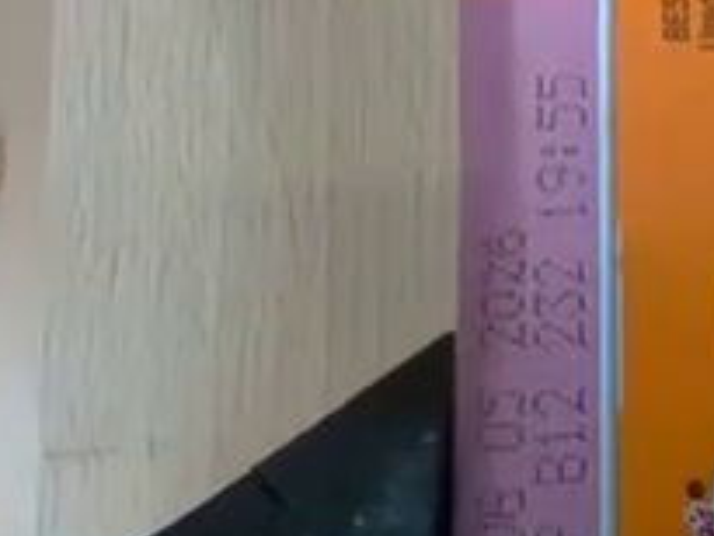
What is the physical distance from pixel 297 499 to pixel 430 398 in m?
0.018

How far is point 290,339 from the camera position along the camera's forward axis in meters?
0.204

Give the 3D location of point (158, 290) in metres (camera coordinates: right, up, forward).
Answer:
(-0.032, -0.003, 0.205)

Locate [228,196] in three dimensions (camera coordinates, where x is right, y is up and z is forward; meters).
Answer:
(-0.021, 0.013, 0.207)

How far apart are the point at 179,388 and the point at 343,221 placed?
3.9 centimetres

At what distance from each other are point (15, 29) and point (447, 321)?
8.42 inches

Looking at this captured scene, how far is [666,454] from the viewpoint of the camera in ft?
0.265

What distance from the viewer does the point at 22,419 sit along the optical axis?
1.149 feet

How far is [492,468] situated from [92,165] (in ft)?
0.458

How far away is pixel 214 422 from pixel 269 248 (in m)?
0.031

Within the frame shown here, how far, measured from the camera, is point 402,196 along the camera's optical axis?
0.206 meters

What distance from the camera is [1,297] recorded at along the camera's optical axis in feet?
1.164

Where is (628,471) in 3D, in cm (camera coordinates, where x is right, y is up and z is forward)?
(2.0, -1.5, 8.1)

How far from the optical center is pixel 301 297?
20.4cm

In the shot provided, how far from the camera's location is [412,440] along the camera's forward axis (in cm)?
8.2

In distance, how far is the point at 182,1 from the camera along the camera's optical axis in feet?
0.693

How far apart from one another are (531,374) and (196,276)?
0.128m

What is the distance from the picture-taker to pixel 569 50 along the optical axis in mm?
85
